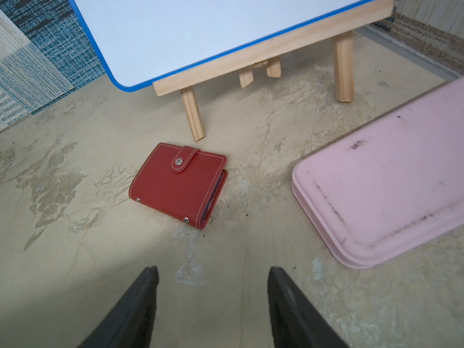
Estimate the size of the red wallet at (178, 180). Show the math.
True span: about 7.9 cm
Opposite edges: (164, 213), (193, 147)
Span in the image = sqrt((193 - 164)^2 + (213 - 147)^2) = 72 px
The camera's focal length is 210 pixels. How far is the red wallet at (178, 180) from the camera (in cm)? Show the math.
Distance from the camera = focal length * true span / span in the image = 210 * 7.9 / 72 = 23.0 cm
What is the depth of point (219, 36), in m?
0.205
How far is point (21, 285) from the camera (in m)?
0.256
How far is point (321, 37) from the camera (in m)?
0.184
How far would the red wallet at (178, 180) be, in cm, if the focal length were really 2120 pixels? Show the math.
Distance from the camera = focal length * true span / span in the image = 2120 * 7.9 / 72 = 232.6 cm
